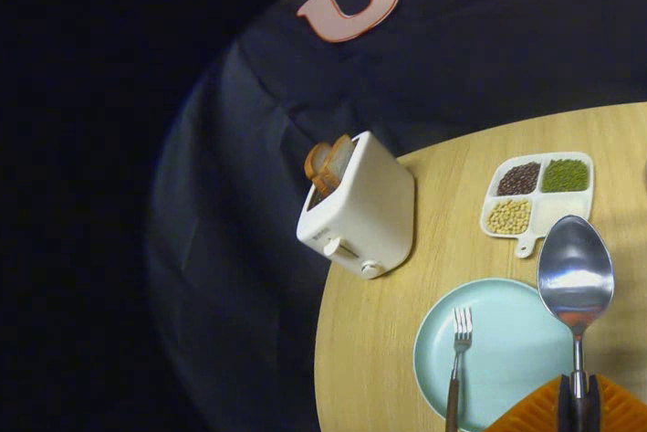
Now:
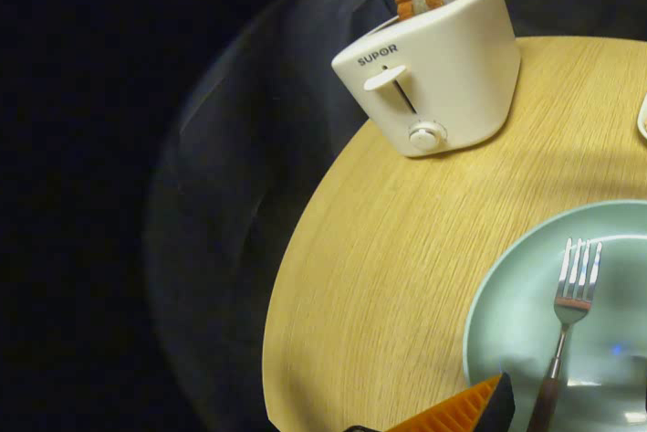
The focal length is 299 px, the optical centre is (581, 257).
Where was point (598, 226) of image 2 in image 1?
[464, 297]
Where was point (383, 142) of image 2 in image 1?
[349, 273]
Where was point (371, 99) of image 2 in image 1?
[331, 255]
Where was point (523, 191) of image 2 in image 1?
[431, 285]
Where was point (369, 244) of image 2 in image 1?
[364, 334]
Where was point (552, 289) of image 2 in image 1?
[452, 338]
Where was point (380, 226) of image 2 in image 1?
[367, 323]
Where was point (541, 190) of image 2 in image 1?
[440, 282]
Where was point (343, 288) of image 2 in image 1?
[357, 363]
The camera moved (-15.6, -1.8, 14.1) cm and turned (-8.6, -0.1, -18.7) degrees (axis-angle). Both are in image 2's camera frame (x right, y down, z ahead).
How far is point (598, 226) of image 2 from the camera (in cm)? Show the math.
Match in image 1: (464, 297)
Lens distortion: too large to triangulate
Depth by eye ≈ 20.4 cm
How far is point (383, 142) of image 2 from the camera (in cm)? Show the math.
Match in image 1: (349, 273)
Lens distortion: too large to triangulate
Depth by eye ≈ 27.7 cm
